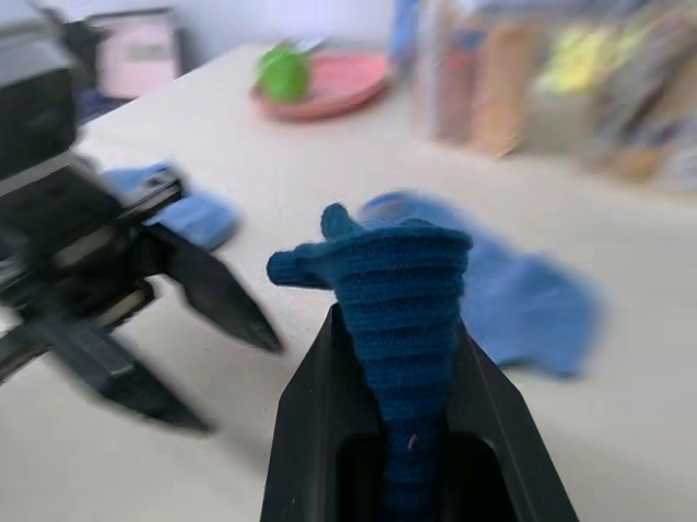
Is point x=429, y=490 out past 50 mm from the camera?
yes
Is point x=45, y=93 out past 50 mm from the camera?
yes
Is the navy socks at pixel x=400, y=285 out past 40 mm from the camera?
yes
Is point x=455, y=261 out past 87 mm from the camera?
no
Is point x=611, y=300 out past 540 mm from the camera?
no
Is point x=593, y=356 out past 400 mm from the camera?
no
